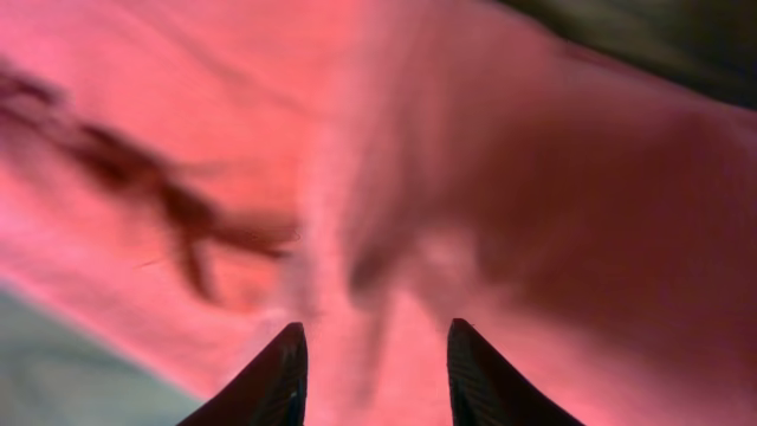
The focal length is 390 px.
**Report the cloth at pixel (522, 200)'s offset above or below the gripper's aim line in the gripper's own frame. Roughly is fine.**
2cm up

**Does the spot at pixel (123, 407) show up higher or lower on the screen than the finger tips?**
lower

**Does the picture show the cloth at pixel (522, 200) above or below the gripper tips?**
above

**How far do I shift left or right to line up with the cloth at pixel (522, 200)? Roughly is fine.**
5cm to the right

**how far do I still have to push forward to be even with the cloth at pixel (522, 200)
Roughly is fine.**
4cm

